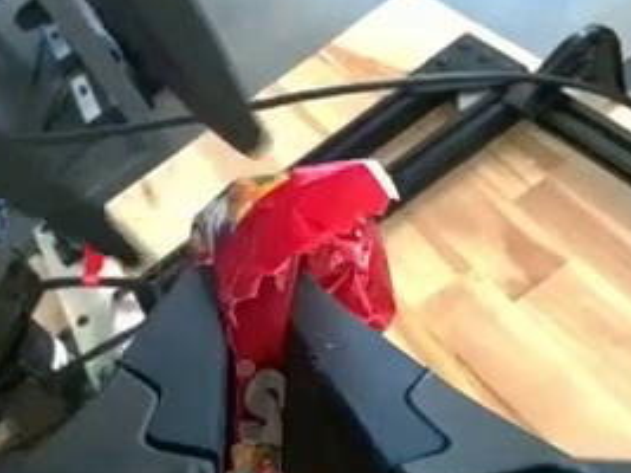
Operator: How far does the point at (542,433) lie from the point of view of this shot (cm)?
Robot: 40.3cm
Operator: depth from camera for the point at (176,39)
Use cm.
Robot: 13.0cm
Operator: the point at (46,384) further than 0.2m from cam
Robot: yes
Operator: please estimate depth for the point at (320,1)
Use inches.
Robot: 86.8in
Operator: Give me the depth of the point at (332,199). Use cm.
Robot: 10.2cm
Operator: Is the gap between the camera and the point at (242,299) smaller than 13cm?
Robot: yes
